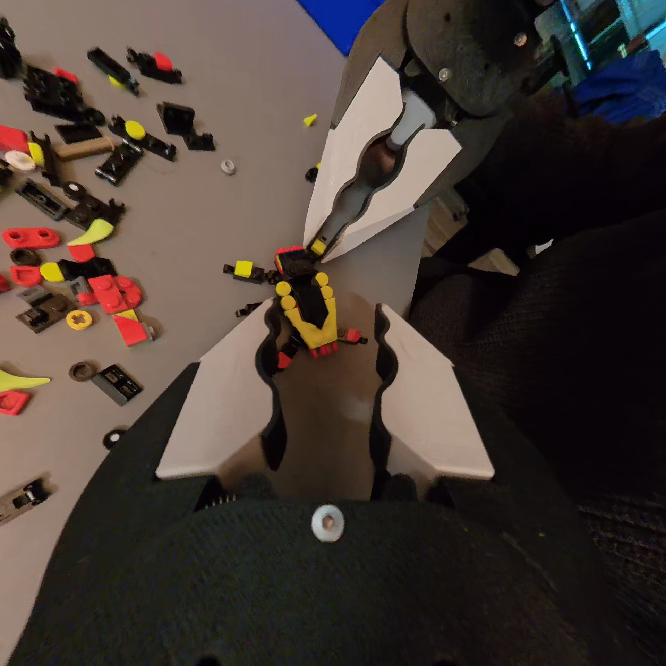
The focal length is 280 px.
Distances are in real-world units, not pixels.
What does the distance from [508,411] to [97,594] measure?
0.188 m

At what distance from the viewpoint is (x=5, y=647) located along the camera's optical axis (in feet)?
0.285

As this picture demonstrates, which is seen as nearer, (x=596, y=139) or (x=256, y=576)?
(x=256, y=576)

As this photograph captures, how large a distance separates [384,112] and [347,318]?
124 mm

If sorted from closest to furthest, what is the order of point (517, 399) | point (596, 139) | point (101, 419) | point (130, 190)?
point (101, 419)
point (130, 190)
point (517, 399)
point (596, 139)

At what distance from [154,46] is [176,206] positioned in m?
0.107

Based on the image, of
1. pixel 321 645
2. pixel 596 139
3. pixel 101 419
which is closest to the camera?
pixel 321 645

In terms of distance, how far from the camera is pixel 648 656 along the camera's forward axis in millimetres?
103

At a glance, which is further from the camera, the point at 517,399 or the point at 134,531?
the point at 517,399

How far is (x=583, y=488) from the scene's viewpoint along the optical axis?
126 mm

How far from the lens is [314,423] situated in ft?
0.558

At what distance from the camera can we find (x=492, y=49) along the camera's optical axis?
143 mm

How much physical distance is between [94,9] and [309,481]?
286 mm

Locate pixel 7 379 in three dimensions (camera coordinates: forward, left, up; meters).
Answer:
(0.099, 0.115, -0.016)

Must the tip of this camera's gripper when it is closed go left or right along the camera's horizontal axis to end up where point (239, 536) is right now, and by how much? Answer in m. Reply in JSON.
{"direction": "left", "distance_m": 0.016}

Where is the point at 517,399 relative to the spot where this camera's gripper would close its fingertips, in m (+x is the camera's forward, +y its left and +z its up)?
(0.014, -0.110, -0.054)

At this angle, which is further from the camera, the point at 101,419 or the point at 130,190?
the point at 130,190

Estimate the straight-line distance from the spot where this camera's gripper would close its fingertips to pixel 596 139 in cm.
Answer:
32.0

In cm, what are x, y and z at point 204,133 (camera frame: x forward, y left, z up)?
(17.5, 8.0, 12.5)

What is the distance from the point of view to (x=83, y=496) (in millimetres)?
58

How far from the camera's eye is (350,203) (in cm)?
24.3

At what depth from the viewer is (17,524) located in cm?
9.4

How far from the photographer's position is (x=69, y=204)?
0.124 m

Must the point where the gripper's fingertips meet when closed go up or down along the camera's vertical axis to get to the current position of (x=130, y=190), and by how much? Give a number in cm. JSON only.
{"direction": "up", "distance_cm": 5.8}

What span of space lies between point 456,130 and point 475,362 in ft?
0.469

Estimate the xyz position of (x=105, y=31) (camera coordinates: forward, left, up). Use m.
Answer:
(0.153, 0.125, 0.165)
